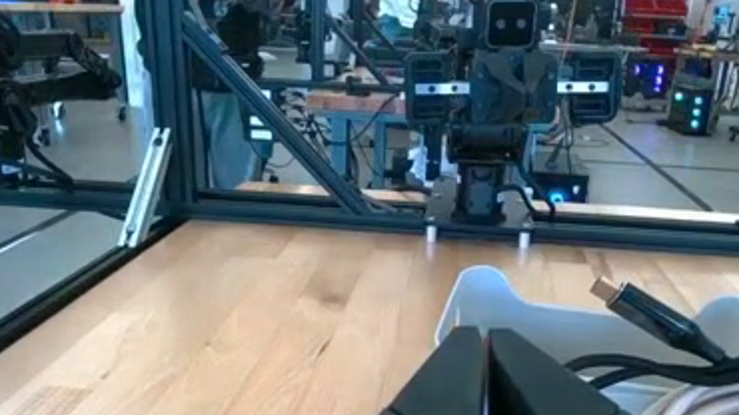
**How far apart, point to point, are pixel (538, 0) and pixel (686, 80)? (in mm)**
Estimated: 4449 mm.

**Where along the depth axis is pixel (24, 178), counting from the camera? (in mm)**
It's roughly 866 mm from the lens.

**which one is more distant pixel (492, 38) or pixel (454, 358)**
The farther one is pixel (492, 38).

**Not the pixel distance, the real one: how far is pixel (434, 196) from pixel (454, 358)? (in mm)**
711 mm or so.

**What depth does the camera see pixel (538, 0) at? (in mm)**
Roughly 572 mm.

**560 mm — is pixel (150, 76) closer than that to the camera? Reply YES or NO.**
NO

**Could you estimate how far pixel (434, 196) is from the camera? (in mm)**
I'd say 796 mm.

